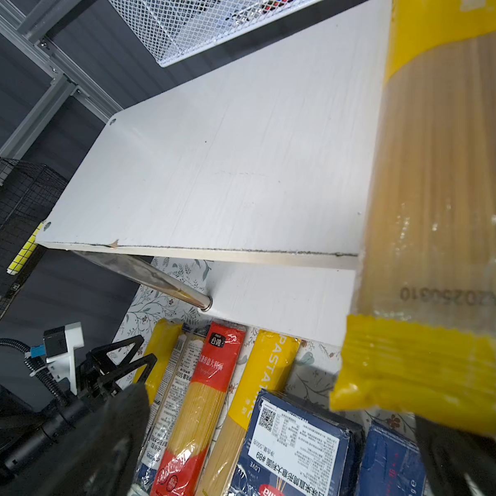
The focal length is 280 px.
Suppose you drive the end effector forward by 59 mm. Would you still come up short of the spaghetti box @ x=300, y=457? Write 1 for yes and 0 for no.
1
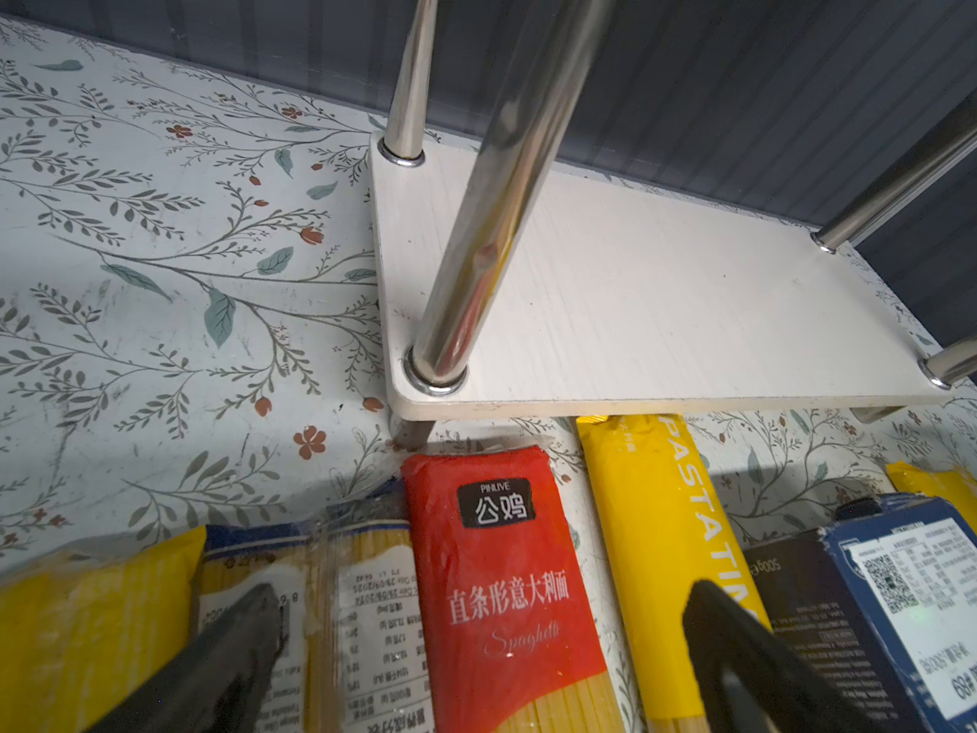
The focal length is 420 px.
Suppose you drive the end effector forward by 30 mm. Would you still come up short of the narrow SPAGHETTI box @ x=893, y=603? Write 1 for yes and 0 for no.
1
